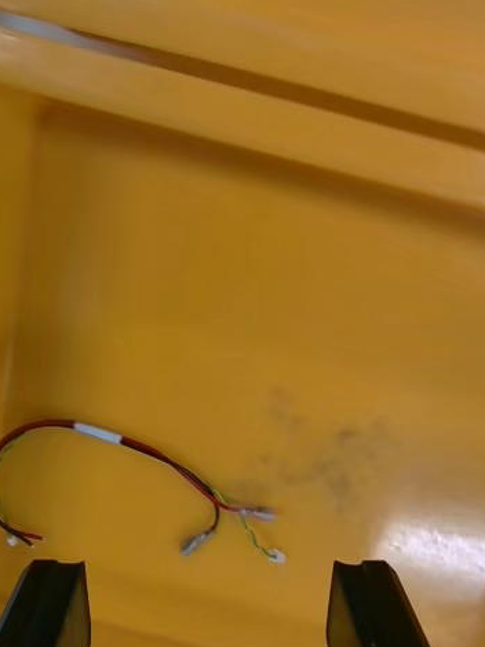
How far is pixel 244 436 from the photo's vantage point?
0.848 ft

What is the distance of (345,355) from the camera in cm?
24.4

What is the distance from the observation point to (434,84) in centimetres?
14.8

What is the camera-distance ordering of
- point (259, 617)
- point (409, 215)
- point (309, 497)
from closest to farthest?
point (409, 215) → point (309, 497) → point (259, 617)

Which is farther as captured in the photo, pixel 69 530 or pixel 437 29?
pixel 69 530

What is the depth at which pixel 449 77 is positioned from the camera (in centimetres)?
14.8

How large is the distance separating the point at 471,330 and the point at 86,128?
18.2 cm

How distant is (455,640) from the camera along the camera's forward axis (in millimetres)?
296

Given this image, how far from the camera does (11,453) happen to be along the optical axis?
26.6 cm

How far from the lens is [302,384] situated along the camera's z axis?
0.249m

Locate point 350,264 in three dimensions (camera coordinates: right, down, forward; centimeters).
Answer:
(4.5, -2.5, 23.0)

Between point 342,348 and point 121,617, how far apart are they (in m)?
0.196

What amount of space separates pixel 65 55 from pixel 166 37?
2.9 centimetres

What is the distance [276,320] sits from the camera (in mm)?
239

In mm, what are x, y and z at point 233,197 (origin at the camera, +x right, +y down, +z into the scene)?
(-4, -51, 223)

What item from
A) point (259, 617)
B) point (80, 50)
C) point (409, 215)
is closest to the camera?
point (80, 50)

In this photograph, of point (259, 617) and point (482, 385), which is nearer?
point (482, 385)

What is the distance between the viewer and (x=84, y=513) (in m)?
0.276

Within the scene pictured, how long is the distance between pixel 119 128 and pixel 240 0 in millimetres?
66

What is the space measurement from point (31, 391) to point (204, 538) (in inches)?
4.47

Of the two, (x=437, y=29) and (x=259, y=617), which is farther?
(x=259, y=617)

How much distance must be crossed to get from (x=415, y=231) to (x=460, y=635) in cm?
21.8

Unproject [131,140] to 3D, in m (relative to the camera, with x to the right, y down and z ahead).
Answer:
(-0.045, -0.074, 0.216)
